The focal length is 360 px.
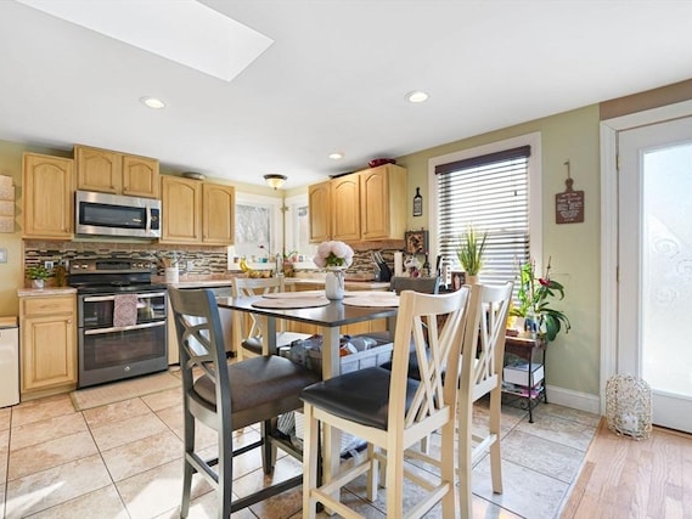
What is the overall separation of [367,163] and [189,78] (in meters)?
2.33

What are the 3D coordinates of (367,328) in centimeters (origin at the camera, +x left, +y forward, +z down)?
(-22, 363, 71)

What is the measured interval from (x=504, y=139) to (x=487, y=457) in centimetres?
249

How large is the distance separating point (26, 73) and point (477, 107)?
2983mm

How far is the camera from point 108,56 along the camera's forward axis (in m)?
1.94

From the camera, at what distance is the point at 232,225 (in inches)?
178

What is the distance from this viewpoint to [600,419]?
2575mm

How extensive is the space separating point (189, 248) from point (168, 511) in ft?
10.9

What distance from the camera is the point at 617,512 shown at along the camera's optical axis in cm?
164

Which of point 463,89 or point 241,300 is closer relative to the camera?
point 241,300

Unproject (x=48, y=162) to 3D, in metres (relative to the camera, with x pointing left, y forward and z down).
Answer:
(2.74, 3.19, -0.89)

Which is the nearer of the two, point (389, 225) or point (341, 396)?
point (341, 396)

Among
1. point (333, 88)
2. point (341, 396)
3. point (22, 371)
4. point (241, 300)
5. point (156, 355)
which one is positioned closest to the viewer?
point (341, 396)

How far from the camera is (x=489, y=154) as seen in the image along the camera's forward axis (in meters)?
3.21

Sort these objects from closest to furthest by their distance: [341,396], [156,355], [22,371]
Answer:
[341,396] → [22,371] → [156,355]

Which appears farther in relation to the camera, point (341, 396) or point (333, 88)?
point (333, 88)

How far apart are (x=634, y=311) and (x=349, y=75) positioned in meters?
2.52

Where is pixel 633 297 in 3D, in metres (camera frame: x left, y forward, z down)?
(-2.00, 2.55, 0.26)

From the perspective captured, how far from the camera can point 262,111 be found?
270 cm

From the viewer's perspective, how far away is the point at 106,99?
2.44 meters

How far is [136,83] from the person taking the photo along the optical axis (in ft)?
7.34

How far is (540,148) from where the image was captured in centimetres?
293

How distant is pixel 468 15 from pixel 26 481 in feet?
10.6
